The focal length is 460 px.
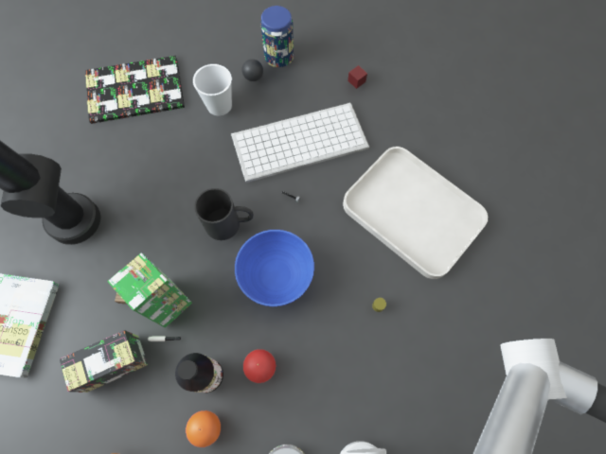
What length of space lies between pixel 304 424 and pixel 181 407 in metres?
0.239

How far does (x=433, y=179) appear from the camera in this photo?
106.6 cm

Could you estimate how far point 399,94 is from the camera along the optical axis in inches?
45.48

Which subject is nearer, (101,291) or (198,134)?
(101,291)

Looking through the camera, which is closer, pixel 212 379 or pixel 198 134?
pixel 212 379

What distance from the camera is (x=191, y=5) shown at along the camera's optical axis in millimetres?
1258

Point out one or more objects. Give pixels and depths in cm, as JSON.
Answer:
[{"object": "mug", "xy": [216, 210], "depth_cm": 103.8}, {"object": "block", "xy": [357, 77], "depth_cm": 113.4}, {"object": "tray", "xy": [415, 212], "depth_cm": 103.7}, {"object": "book", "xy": [133, 89], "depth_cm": 114.6}]

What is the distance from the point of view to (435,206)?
3.417 feet

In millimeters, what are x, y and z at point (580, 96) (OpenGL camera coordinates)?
(705, 330, -1153)

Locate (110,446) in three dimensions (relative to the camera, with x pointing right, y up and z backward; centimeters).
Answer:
(-35.8, -41.0, -87.2)

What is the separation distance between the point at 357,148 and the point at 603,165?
0.589 meters

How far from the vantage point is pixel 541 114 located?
113.3 cm

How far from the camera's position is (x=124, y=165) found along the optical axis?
3.553 ft

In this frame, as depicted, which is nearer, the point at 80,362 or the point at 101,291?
the point at 80,362

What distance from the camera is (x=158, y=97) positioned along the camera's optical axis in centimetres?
113.7

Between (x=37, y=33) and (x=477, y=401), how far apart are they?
1372mm

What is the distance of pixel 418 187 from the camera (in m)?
1.059

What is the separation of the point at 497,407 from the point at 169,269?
70.0 centimetres
